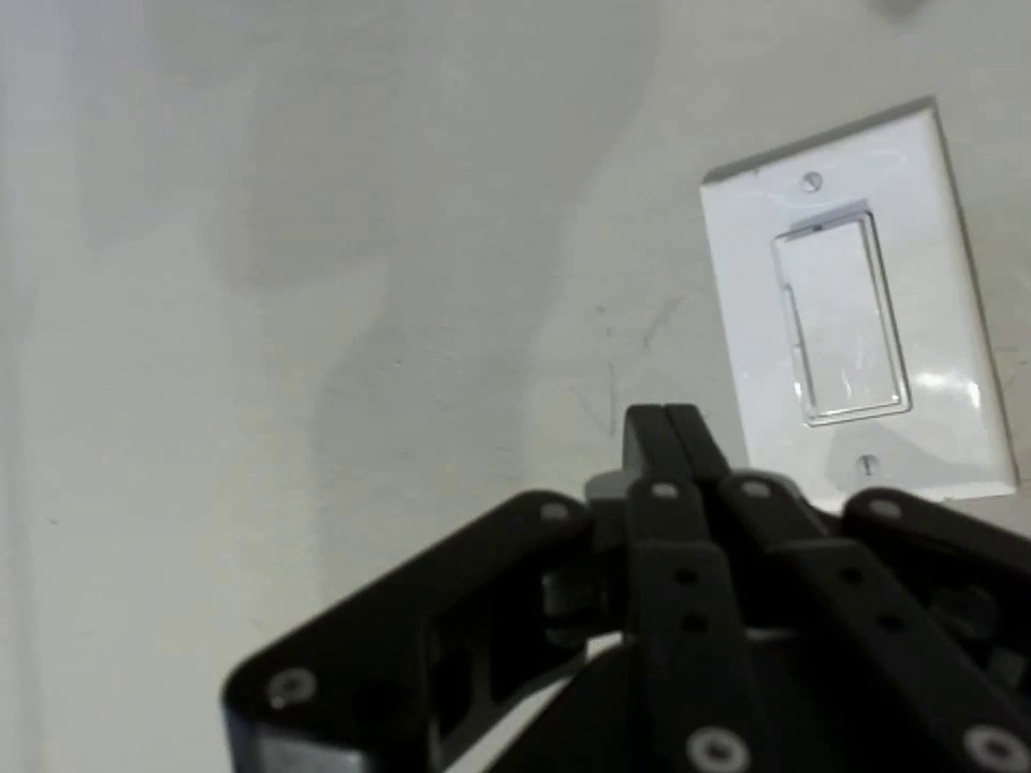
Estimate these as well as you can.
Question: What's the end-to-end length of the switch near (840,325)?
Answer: 6.6cm

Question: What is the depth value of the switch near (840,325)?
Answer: 26.1cm

